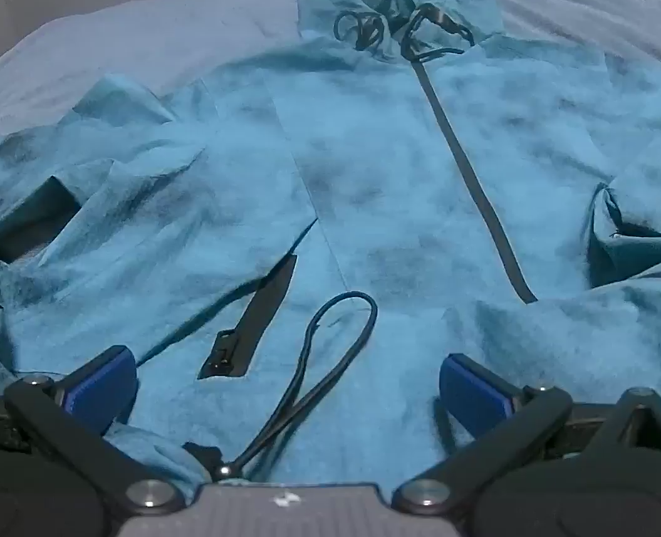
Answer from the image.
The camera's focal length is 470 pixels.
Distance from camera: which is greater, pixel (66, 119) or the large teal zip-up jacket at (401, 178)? pixel (66, 119)
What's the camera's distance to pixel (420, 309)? 0.315 metres
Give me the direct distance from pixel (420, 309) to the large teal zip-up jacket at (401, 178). 0.175 metres
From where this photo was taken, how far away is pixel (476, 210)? 0.409 metres
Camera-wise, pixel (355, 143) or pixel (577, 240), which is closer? pixel (577, 240)
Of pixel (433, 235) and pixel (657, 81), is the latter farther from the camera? yes
